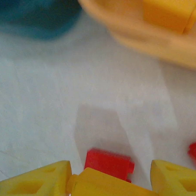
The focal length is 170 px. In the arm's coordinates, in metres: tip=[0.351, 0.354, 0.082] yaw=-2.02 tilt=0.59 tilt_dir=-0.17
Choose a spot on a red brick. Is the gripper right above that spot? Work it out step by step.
Red brick: at (109, 163)
Spot straight below the gripper: (110, 169)
Gap right in the image ≈ -0.011 m
Gap up in the image ≈ -0.010 m, ignoring height (the point only appears above the landing spot because of the viewpoint)
Image right, in the arm's axes = (cos(yaw), sin(yaw)) = (cos(-2.02), sin(-2.02)) = (-0.434, -0.901)
Image up, in the arm's axes = (-sin(yaw), cos(yaw)) = (0.901, -0.434)
Move = gap right × image right + gap up × image up = -0.011 × (-0.434, -0.901) + (-0.010) × (0.901, -0.434) = (-0.004, 0.014) m
Target = tip + move = (0.351, 0.354) + (-0.004, 0.014) = (0.347, 0.368) m
Length of the move = √((-0.004)² + 0.014²) = 0.015 m
Lined up (within 0.02 m)? 0.015 < 0.02, so yes
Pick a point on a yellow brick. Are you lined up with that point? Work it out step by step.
Yellow brick: at (114, 193)
Spot straight below the gripper: (110, 169)
Gap right in the image ≈ 0.005 m
Gap up in the image ≈ -0.005 m
Image right, in the arm's axes = (cos(yaw), sin(yaw)) = (cos(-2.02), sin(-2.02)) = (-0.434, -0.901)
Image up, in the arm's axes = (-sin(yaw), cos(yaw)) = (0.901, -0.434)
Move = gap right × image right + gap up × image up = 0.005 × (-0.434, -0.901) + (-0.005) × (0.901, -0.434) = (-0.007, -0.002) m
Target = tip + move = (0.351, 0.354) + (-0.007, -0.002) = (0.344, 0.352) m
Length of the move = √((-0.007)² + (-0.002)²) = 0.007 m
Lined up (within 0.02 m)? 0.007 < 0.02, so yes
